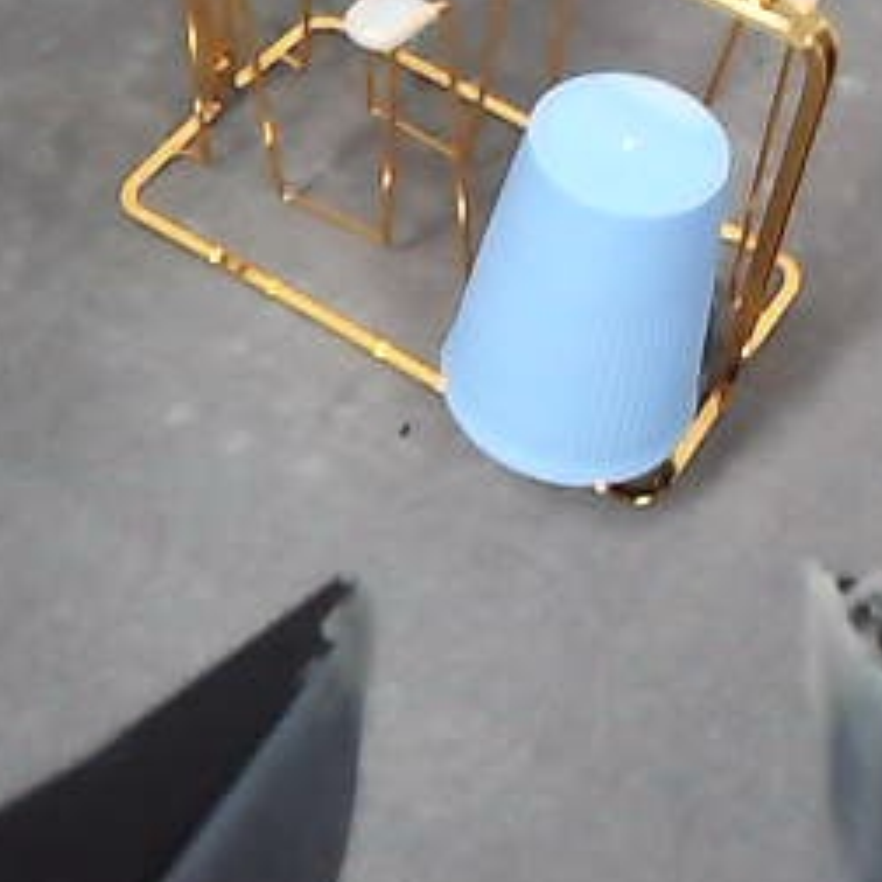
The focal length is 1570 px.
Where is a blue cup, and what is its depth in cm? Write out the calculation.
Pixel: (572, 351)
Edge pixels: (533, 477), (675, 90)
Apparent size = √((675 − 533)² + (477 − 90)²) = 412 px
Real size ≈ 11.8 cm
Depth = focal length × real size / apparent size = 1570 × 11.8 / 412 = 45.0 cm
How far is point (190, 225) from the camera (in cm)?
56.9
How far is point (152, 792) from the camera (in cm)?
9.0
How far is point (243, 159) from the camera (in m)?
0.59
